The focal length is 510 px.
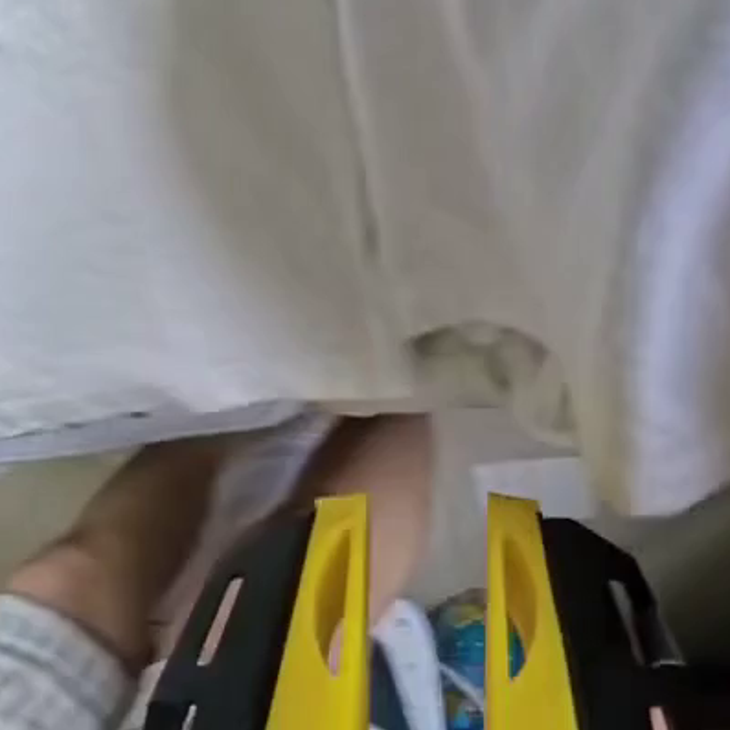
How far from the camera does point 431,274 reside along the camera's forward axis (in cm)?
19.9

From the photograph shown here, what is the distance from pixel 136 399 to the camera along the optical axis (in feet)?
0.80

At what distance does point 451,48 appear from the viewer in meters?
0.16

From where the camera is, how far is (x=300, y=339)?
0.22 metres

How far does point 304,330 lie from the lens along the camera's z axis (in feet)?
0.72

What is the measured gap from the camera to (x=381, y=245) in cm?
19.9

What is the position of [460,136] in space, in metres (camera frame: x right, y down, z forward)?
(0.030, -0.078, 0.170)

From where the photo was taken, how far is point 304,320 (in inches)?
8.56

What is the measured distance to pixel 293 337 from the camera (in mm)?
221

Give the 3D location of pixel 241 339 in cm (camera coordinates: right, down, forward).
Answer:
(-5.3, -1.2, 22.3)

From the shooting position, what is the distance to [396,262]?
201mm

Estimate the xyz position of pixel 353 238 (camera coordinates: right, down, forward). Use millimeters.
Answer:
(-5, -48, 198)
